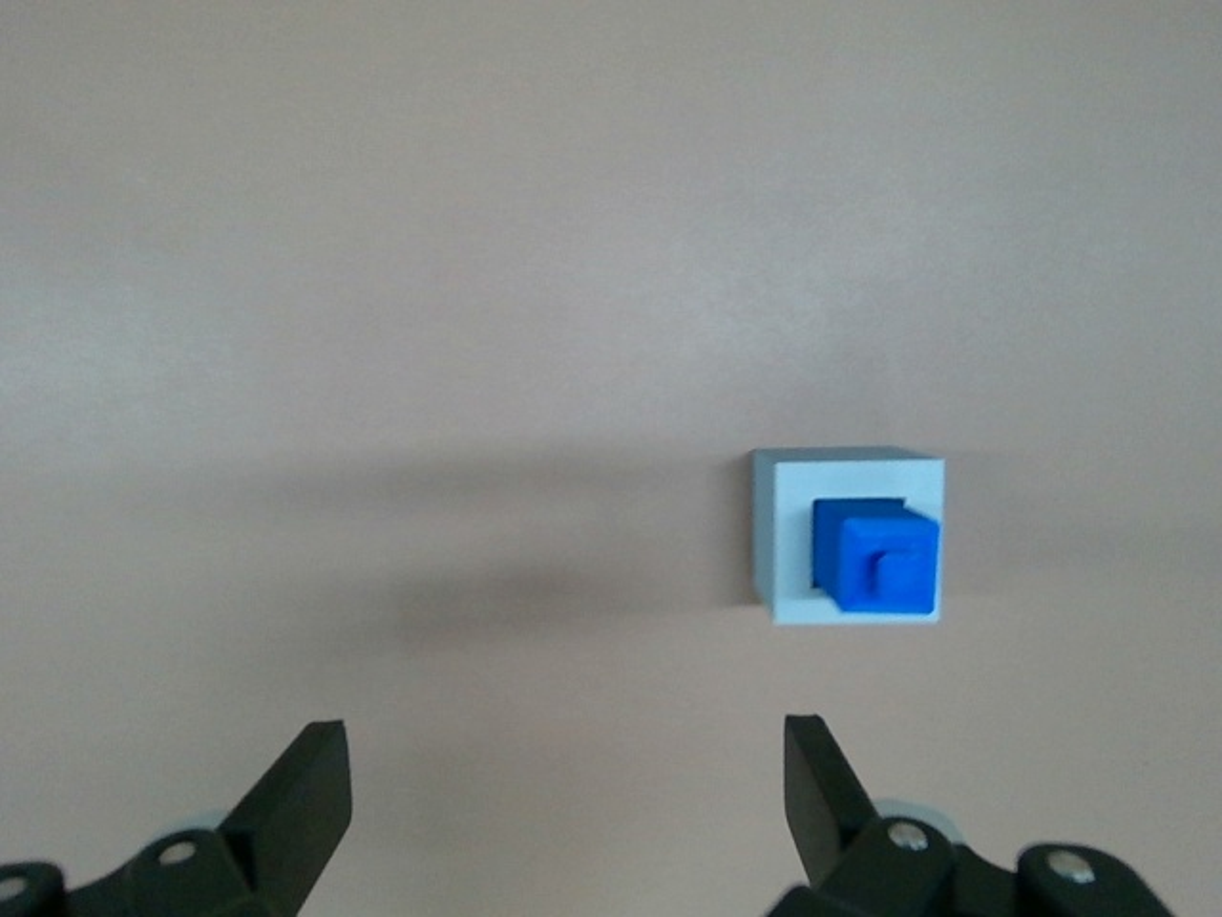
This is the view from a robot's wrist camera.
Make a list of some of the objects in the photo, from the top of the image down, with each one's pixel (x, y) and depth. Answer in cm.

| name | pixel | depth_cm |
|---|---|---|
| light blue box | [785, 482] | 39.9 |
| blue block | [869, 554] | 34.7 |

